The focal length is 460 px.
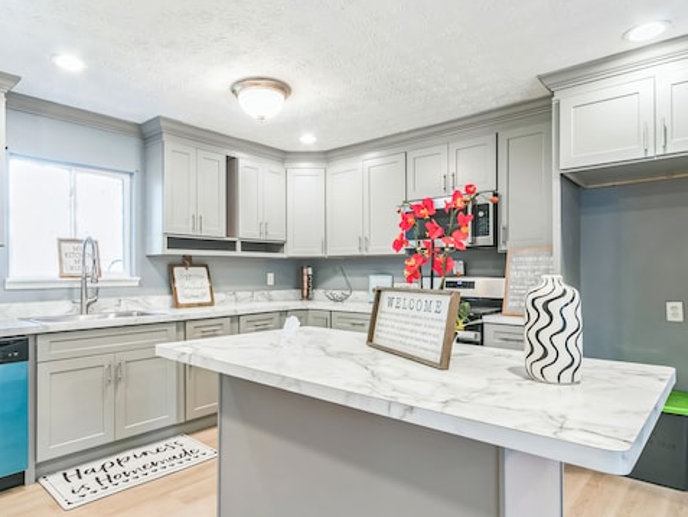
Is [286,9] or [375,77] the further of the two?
[375,77]

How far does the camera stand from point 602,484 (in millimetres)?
2708

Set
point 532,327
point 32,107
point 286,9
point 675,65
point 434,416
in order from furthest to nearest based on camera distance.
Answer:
point 32,107
point 675,65
point 286,9
point 532,327
point 434,416

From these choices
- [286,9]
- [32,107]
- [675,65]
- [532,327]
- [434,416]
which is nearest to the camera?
[434,416]

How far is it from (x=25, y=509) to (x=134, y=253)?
196cm

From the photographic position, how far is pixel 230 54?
8.39 feet

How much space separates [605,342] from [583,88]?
5.48ft

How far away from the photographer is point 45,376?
2.61 metres

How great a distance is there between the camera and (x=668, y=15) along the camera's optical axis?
230 centimetres

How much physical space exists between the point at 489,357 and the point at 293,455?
82 centimetres

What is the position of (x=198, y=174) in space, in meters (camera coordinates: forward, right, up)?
(3.84, -1.23, 0.71)

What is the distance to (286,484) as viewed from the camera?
1770mm

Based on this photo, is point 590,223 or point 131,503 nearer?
point 131,503

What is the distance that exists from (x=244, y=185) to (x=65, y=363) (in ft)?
7.08

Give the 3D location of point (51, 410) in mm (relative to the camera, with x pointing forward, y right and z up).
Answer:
(2636, -1753, -910)

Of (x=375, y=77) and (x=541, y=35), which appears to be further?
(x=375, y=77)

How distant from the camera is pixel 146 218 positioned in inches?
148

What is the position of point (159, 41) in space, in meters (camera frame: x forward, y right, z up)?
(2.40, -0.97, 1.13)

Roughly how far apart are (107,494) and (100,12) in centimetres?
248

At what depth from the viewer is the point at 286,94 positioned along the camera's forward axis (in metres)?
3.09

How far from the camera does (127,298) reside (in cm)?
361

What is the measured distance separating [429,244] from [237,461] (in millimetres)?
1255

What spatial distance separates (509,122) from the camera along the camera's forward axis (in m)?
3.52
